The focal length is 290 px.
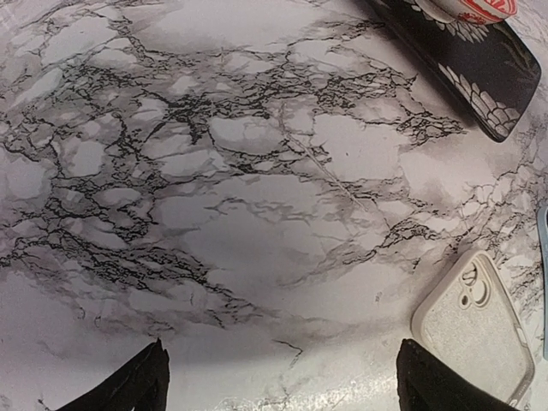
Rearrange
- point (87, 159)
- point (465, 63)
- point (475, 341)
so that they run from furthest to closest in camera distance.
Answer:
point (465, 63) > point (475, 341) > point (87, 159)

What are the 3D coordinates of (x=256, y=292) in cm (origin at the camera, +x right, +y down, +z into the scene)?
(-1.1, 4.0, 13.8)

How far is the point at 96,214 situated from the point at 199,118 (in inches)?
2.97

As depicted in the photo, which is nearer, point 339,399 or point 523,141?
point 339,399

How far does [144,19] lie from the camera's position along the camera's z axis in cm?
15.3

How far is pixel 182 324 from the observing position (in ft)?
0.42

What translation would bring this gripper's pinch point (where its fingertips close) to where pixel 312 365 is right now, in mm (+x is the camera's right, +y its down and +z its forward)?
(16, 27, 43)

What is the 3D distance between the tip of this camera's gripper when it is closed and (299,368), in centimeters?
5.1

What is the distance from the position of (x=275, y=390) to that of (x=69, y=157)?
168 mm

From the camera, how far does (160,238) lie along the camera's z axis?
0.439 ft

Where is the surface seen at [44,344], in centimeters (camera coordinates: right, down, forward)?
(-12.9, 7.3, 11.0)

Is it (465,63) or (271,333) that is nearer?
(271,333)

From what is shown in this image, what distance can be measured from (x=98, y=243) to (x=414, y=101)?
0.708 ft

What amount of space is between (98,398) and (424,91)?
0.24 metres

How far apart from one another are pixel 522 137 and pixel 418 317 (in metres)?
0.21

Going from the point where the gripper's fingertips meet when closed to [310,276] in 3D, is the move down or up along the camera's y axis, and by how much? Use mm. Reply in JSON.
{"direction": "up", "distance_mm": 20}

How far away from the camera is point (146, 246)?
0.13 meters

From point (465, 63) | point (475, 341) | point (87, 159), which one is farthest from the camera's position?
point (465, 63)

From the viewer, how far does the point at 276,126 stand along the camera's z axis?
155 millimetres

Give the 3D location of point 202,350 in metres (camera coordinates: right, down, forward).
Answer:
(-0.038, 0.069, 0.128)

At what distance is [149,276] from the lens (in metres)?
0.13

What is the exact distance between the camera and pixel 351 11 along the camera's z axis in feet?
0.61

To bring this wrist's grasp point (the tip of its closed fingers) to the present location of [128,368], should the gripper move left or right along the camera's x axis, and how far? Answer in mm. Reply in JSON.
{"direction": "left", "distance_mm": 47}

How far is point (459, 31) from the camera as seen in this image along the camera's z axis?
200 millimetres

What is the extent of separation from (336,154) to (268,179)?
1.66 inches

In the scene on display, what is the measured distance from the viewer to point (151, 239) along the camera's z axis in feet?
0.44
